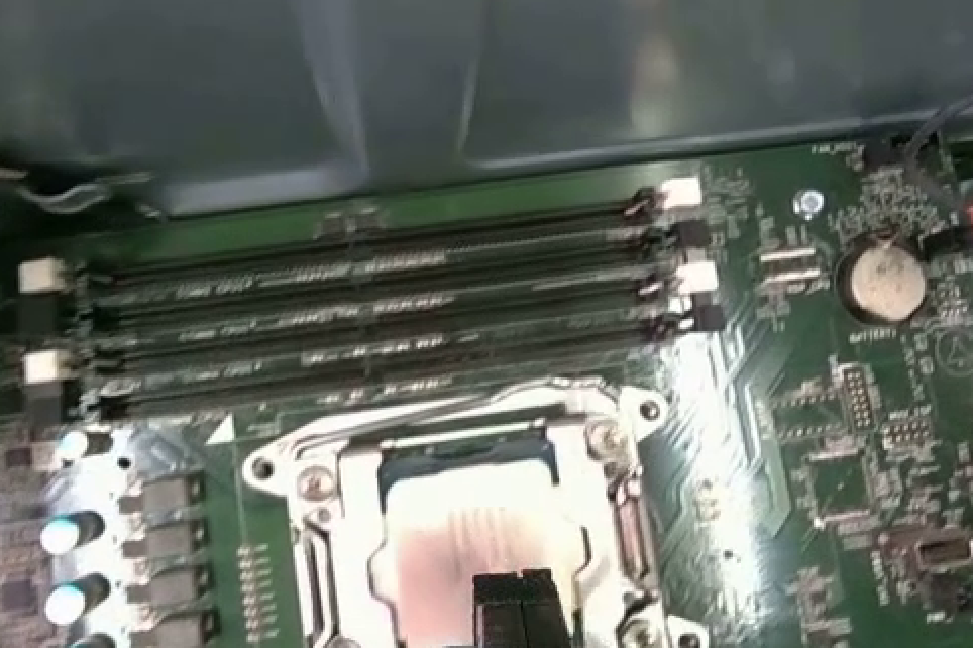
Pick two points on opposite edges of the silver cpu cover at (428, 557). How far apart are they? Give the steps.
Actual size ≈ 8.2 cm
Edges: (300, 578), (647, 522)
Apparent size = √((647 − 300)² + (578 − 522)²) = 351 px
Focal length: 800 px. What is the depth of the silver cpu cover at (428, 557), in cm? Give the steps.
Depth = focal length × actual size ÷ apparent size = 800 × 8.2 ÷ 351 = 18.7 cm
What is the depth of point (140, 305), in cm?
19.0
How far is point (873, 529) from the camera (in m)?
0.198
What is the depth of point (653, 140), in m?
0.198
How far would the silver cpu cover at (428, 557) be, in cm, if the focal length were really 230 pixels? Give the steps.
Depth = focal length × actual size ÷ apparent size = 230 × 8.2 ÷ 351 = 5.4 cm
